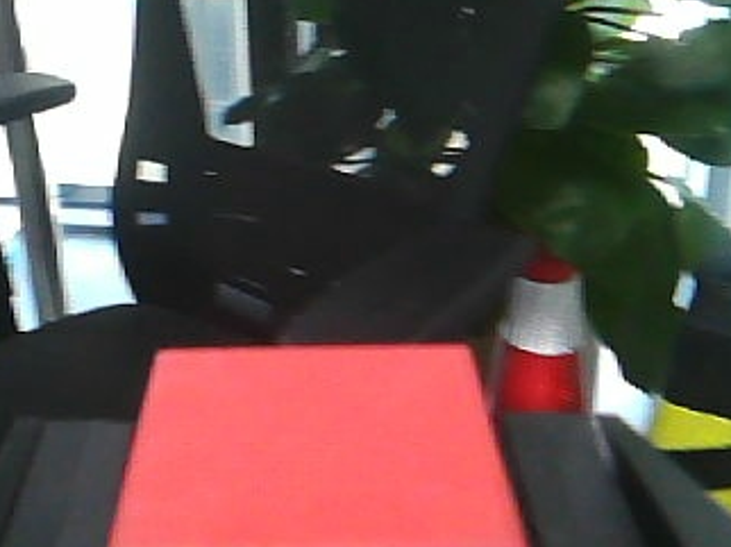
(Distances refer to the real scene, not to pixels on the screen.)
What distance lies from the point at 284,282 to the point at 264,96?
0.183 m

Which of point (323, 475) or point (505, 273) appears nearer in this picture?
point (323, 475)

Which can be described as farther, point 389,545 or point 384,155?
point 384,155

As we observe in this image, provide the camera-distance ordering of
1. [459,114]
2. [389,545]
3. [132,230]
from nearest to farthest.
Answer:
[389,545] < [459,114] < [132,230]

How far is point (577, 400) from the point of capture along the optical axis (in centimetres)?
134.3

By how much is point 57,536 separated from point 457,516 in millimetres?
30

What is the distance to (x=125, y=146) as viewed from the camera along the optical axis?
44.83 inches

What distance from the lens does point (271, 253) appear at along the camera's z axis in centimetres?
109.2

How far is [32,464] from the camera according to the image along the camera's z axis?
94mm

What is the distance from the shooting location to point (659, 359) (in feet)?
4.284

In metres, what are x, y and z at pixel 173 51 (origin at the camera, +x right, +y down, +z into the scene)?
(-0.191, -0.223, 1.096)

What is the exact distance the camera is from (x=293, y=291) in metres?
1.094

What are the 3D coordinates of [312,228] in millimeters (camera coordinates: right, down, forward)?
(-51, -43, 1059)

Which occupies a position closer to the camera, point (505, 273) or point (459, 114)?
point (505, 273)

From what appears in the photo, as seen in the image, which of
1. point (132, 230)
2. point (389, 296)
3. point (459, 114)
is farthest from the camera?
point (132, 230)

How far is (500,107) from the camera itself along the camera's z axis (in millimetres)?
922

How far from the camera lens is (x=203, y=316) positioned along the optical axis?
3.808 feet

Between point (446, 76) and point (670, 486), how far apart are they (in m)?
0.884

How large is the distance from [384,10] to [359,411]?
91.8cm

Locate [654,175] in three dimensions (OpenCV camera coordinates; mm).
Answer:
(310, -106, 1219)

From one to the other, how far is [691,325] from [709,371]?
47mm

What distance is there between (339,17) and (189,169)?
0.229m

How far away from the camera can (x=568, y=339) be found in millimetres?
1301
